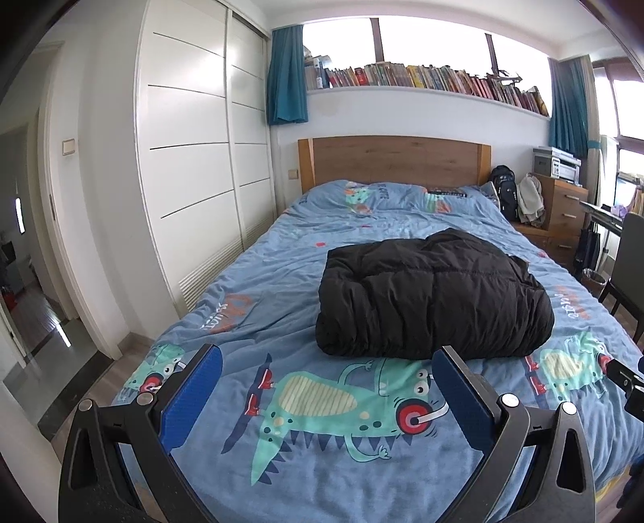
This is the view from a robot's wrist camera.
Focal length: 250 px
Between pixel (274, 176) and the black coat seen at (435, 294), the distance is 1845 mm.
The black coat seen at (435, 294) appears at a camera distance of 411 mm.
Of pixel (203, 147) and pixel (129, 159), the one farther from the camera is pixel (203, 147).
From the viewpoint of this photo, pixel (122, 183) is 704 mm away.
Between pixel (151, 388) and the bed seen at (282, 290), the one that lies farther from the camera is the bed seen at (282, 290).
